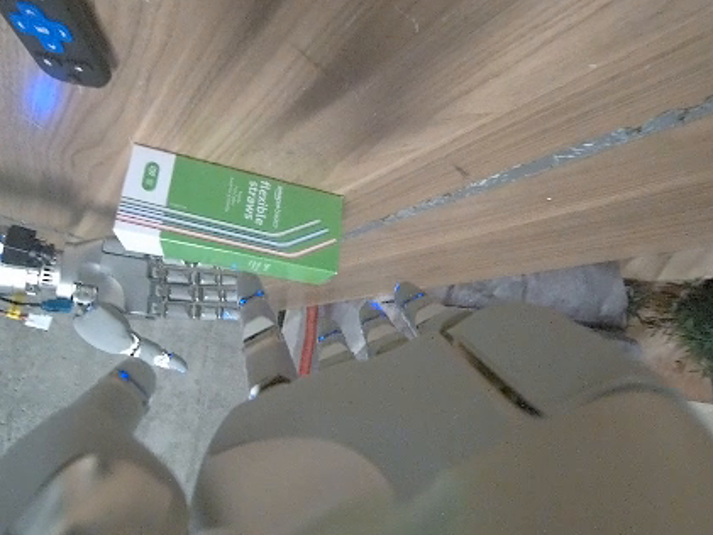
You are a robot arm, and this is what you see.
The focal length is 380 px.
Prompt: I need to know: is the remote near (41, 16) nearer the camera than point (33, 134) is?
Response: yes

Prompt: 38 in — is point (688, 332) closer than that to the camera?
Response: yes

Prompt: Point (491, 82) is how far from the remote near (41, 16)?
Response: approx. 9.7 in

Prompt: How far does point (33, 134) sit from point (688, 332)?
Response: approx. 25.8 in

Prompt: Compute the depth of point (491, 82) in camera coordinates.
Response: approx. 9.3 in

